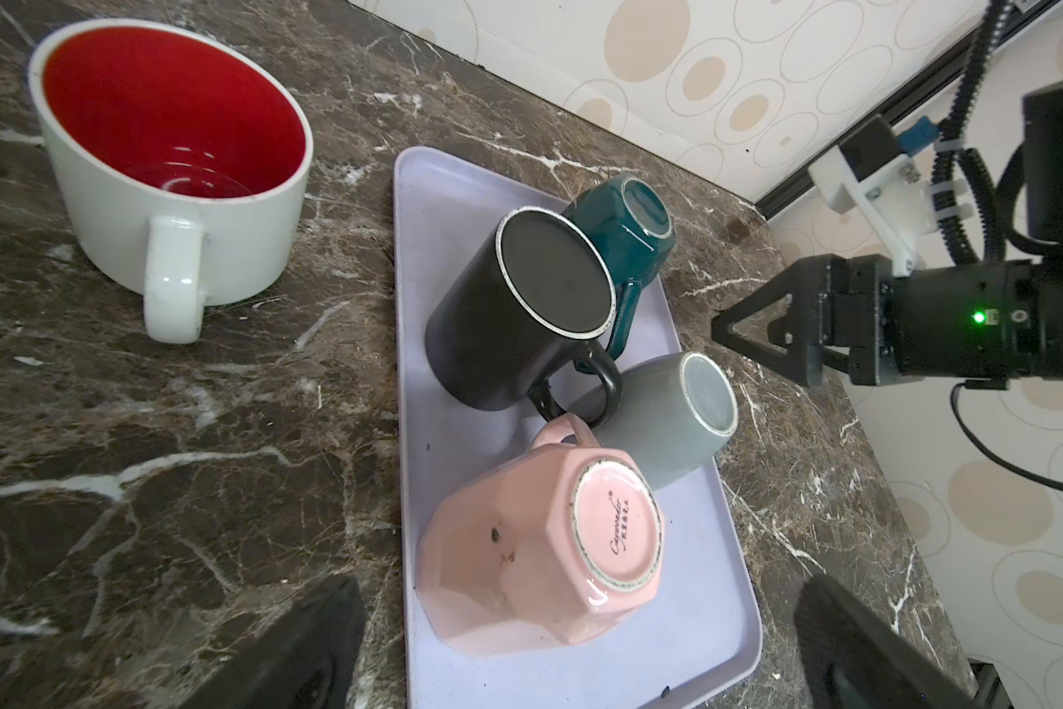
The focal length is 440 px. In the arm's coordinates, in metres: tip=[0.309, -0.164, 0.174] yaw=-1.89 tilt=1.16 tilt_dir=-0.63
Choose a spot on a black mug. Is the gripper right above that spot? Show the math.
Black mug: at (524, 314)
Going straight down, the gripper lands at: (364, 646)
Gap right in the picture ≈ 0.017 m
Gap up in the picture ≈ 0.126 m
Picture right, in the arm's axes = (cos(yaw), sin(yaw)) = (cos(-1.89), sin(-1.89)) = (-0.314, -0.949)
Picture up, in the arm's axes = (-sin(yaw), cos(yaw)) = (0.949, -0.314)
Move = gap right * picture right + gap up * picture up = 0.017 * (-0.314, -0.949) + 0.126 * (0.949, -0.314) = (0.114, -0.056) m
New position = tip + move = (0.309, -0.164) + (0.114, -0.056) = (0.423, -0.220) m
Length of the move = sqrt(0.114^2 + (-0.056)^2) = 0.127 m
Lined up (within 0.02 m)? 0.127 >= 0.02, so no
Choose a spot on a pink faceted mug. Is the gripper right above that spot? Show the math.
Pink faceted mug: at (541, 543)
Going straight down, the gripper lands at: (364, 646)
Gap right in the picture ≈ 0.027 m
Gap up in the picture ≈ 0.026 m
Picture right, in the arm's axes = (cos(yaw), sin(yaw)) = (cos(-1.89), sin(-1.89)) = (-0.314, -0.949)
Picture up, in the arm's axes = (-sin(yaw), cos(yaw)) = (0.949, -0.314)
Move = gap right * picture right + gap up * picture up = 0.027 * (-0.314, -0.949) + 0.026 * (0.949, -0.314) = (0.016, -0.034) m
New position = tip + move = (0.309, -0.164) + (0.016, -0.034) = (0.325, -0.198) m
Length of the move = sqrt(0.016^2 + (-0.034)^2) = 0.038 m
Lined up (within 0.02 m)? 0.038 >= 0.02, so no
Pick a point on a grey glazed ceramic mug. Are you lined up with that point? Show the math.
Grey glazed ceramic mug: at (673, 422)
Going straight down, the gripper lands at: (364, 646)
Gap right in the picture ≈ 0.120 m
Gap up in the picture ≈ 0.101 m
Picture right, in the arm's axes = (cos(yaw), sin(yaw)) = (cos(-1.89), sin(-1.89)) = (-0.314, -0.949)
Picture up, in the arm's axes = (-sin(yaw), cos(yaw)) = (0.949, -0.314)
Move = gap right * picture right + gap up * picture up = 0.120 * (-0.314, -0.949) + 0.101 * (0.949, -0.314) = (0.058, -0.146) m
New position = tip + move = (0.309, -0.164) + (0.058, -0.146) = (0.367, -0.310) m
Length of the move = sqrt(0.058^2 + (-0.146)^2) = 0.157 m
Lined up (within 0.02 m)? 0.157 >= 0.02, so no
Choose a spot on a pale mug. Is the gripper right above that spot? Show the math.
Pale mug: at (180, 146)
Going straight down, the gripper lands at: (364, 646)
Gap right in the picture ≈ -0.145 m
Gap up in the picture ≈ 0.194 m
Picture right, in the arm's axes = (cos(yaw), sin(yaw)) = (cos(-1.89), sin(-1.89)) = (-0.314, -0.949)
Picture up, in the arm's axes = (-sin(yaw), cos(yaw)) = (0.949, -0.314)
Move = gap right * picture right + gap up * picture up = -0.145 * (-0.314, -0.949) + 0.194 * (0.949, -0.314) = (0.230, 0.077) m
New position = tip + move = (0.309, -0.164) + (0.230, 0.077) = (0.539, -0.087) m
Length of the move = sqrt(0.230^2 + 0.077^2) = 0.243 m
Lined up (within 0.02 m)? 0.243 >= 0.02, so no
